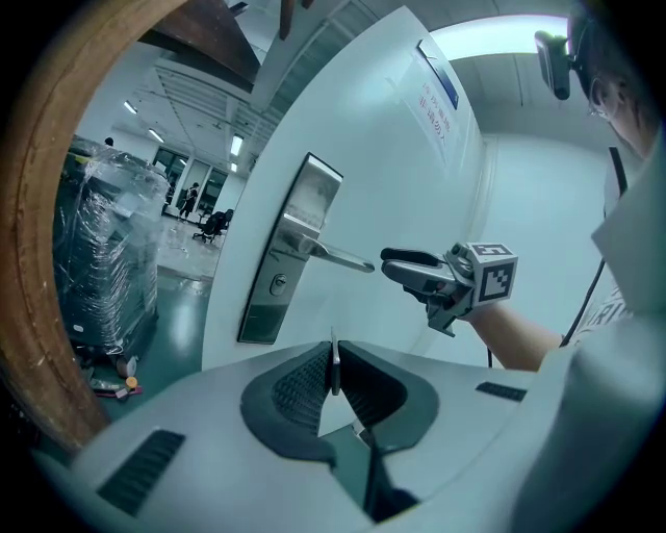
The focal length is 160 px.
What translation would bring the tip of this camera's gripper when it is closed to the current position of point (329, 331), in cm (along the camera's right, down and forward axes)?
(-2.0, 10.2, 24.5)

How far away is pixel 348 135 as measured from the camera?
22.9 cm

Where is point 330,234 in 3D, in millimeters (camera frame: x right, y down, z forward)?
(-7, -56, 277)

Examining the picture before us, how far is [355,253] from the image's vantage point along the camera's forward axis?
31.9 cm

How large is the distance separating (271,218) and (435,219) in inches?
19.20

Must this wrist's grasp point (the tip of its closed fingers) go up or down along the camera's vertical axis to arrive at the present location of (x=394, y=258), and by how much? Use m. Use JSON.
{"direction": "up", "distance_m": 0.066}

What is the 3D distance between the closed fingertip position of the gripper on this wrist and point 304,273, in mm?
178

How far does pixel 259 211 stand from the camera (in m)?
0.204

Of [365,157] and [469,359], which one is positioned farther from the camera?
[469,359]

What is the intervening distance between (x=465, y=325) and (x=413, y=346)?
0.285 meters

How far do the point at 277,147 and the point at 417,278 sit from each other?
0.886 feet

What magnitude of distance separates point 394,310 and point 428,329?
41.6cm

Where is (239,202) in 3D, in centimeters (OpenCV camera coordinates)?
(-12.8, -8.7, 18.7)

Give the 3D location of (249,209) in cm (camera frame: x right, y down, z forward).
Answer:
(-11.8, -7.8, 19.6)

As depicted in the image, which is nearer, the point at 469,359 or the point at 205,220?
the point at 469,359

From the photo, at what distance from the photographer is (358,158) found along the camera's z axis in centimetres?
25.4

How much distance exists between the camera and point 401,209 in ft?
1.148

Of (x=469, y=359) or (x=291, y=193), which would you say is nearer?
(x=291, y=193)

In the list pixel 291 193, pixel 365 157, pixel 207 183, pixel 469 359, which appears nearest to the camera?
pixel 291 193

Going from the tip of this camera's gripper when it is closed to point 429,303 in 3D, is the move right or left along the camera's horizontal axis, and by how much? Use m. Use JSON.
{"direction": "right", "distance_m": 0.139}

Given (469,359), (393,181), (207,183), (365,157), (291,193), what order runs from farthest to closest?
(207,183)
(469,359)
(393,181)
(365,157)
(291,193)

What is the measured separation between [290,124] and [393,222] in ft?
0.937

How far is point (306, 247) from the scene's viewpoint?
19.6 cm

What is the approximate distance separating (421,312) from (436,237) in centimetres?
33.2

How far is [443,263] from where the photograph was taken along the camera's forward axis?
21.4 cm

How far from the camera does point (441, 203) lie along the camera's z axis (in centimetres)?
44.5

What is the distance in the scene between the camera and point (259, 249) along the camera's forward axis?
0.219 meters
